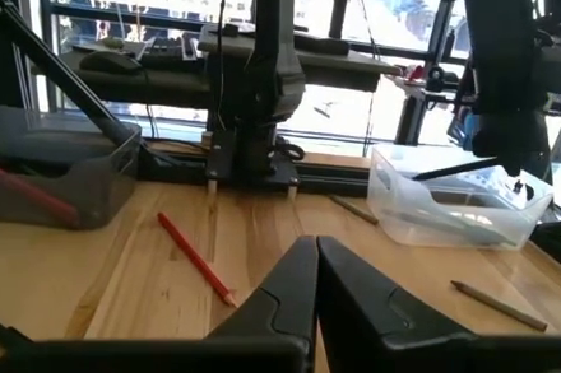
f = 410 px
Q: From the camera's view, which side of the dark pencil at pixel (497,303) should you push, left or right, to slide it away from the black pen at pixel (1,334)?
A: left
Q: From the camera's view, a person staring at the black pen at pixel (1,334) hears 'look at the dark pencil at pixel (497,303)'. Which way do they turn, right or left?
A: right
